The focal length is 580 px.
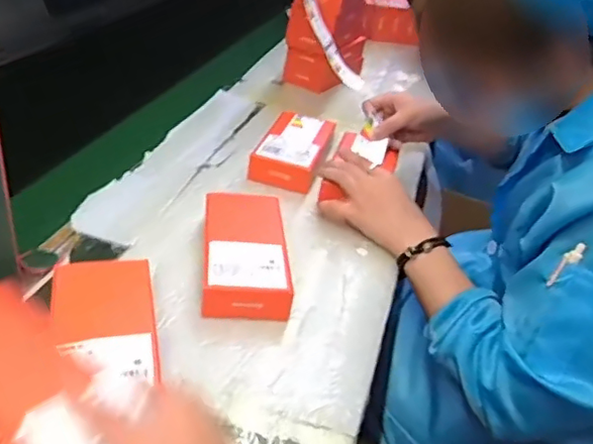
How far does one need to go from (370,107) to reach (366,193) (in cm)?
42.4

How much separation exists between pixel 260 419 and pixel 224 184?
0.425 metres

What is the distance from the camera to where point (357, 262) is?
74.2cm

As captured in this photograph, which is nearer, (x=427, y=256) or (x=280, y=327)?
(x=280, y=327)

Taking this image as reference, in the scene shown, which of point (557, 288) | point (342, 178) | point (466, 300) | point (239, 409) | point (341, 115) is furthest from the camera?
point (341, 115)

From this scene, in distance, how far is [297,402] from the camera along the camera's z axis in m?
0.545

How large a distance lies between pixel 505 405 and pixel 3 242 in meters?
0.522

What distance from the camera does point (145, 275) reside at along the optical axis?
58.2cm

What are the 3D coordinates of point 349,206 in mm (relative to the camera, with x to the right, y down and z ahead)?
(70, -21, 788)

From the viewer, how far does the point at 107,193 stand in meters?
0.775

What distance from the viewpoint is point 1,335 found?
34.4cm

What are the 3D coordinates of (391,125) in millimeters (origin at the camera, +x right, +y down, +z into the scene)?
(186, -190, 1156)

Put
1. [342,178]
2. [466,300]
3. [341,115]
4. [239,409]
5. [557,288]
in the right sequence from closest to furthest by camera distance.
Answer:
[239,409] < [557,288] < [466,300] < [342,178] < [341,115]

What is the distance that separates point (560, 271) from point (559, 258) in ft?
0.054

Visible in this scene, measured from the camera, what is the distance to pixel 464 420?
0.788 metres

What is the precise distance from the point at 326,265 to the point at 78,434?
1.477ft

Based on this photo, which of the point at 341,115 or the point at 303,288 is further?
the point at 341,115

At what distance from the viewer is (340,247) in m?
0.769

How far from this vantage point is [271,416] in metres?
0.523

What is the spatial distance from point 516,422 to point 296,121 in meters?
0.581

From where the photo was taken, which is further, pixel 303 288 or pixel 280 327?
pixel 303 288

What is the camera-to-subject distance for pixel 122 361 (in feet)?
1.585

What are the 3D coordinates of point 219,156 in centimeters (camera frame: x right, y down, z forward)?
(-12.4, -10.5, 93.3)
